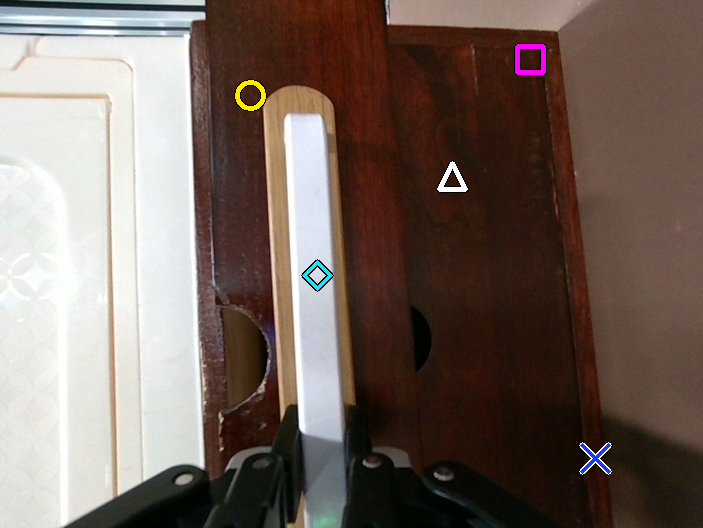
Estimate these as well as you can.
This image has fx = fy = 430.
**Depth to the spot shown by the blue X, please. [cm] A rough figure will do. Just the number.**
22

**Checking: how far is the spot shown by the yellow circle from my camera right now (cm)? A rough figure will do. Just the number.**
17

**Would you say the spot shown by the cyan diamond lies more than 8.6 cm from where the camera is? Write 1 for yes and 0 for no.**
1

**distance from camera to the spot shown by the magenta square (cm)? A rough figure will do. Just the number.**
23

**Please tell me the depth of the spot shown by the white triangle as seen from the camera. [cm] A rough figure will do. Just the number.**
22

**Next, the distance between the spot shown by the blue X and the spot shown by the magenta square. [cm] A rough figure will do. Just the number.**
22

